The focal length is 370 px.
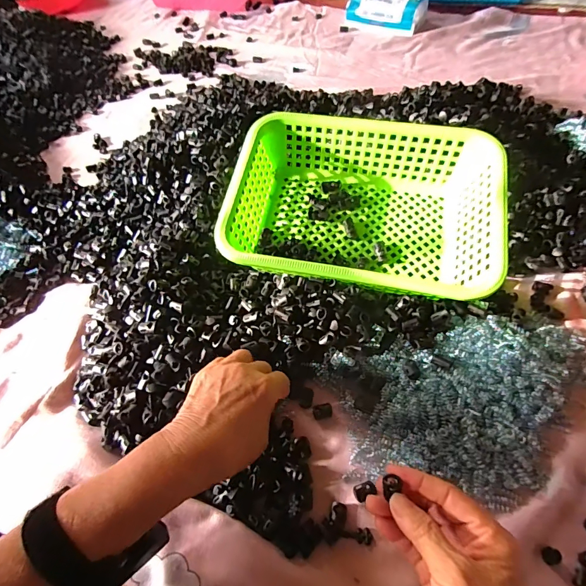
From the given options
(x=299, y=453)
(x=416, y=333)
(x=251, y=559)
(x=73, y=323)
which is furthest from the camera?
(x=73, y=323)

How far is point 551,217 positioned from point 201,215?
44.5 centimetres

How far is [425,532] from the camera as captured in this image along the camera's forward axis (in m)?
0.256

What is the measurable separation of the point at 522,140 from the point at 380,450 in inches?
19.02

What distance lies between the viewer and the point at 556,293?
45.8cm

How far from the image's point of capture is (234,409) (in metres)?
0.287

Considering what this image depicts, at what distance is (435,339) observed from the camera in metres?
0.408

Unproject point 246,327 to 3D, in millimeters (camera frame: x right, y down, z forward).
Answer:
(-52, 38, 404)

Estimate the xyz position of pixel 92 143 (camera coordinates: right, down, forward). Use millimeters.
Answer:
(-376, -279, 672)

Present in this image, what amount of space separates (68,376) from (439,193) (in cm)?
51.3

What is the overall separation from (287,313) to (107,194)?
35.8 cm

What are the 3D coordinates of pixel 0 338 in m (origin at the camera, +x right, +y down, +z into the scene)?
(-0.371, 0.058, 0.449)

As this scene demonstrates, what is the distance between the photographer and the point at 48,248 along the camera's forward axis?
0.509 meters

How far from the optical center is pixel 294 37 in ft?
2.807

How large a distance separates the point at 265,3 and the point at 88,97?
1.741ft

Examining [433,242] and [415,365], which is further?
[433,242]

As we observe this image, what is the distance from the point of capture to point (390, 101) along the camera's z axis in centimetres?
54.8

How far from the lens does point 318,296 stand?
0.419m

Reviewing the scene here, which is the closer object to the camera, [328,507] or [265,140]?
[328,507]

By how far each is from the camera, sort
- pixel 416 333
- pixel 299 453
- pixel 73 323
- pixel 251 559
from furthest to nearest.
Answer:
pixel 73 323, pixel 416 333, pixel 299 453, pixel 251 559

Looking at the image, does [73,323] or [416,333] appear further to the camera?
[73,323]

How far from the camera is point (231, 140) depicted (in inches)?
20.45

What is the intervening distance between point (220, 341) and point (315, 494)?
17.2 centimetres
